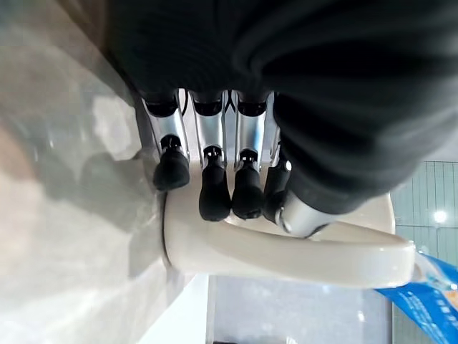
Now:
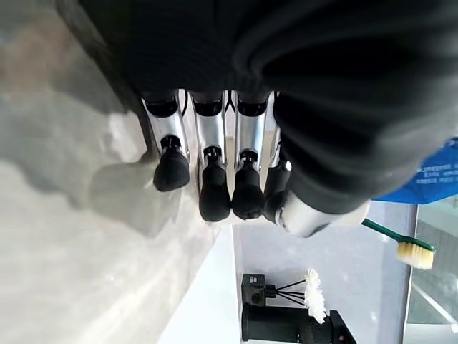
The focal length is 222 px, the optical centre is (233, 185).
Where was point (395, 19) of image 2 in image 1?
on the gripper
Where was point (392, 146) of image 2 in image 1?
on the gripper
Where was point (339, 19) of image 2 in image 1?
on the gripper
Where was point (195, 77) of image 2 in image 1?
on the gripper
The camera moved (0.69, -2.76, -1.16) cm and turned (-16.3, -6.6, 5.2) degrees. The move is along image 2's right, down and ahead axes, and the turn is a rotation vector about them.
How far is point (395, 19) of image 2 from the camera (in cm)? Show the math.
Same point in image 1: it moves with the camera, so can't triangulate
Estimated depth ≈ 3.6 cm
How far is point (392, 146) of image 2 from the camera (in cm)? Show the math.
Same point in image 1: it moves with the camera, so can't triangulate
Estimated depth ≈ 5.0 cm
